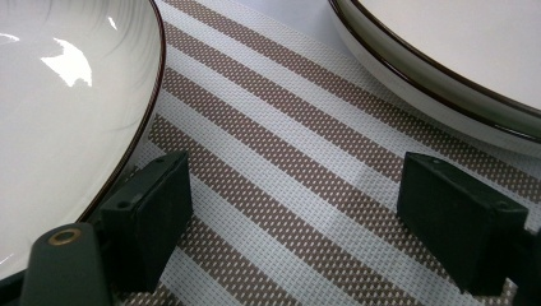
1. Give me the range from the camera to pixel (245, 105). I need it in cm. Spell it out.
twelve centimetres
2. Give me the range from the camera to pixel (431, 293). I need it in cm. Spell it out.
nine centimetres
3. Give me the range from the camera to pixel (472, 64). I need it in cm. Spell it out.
thirteen centimetres
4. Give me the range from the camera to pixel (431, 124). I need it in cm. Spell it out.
twelve centimetres
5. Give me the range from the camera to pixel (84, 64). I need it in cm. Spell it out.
thirteen centimetres
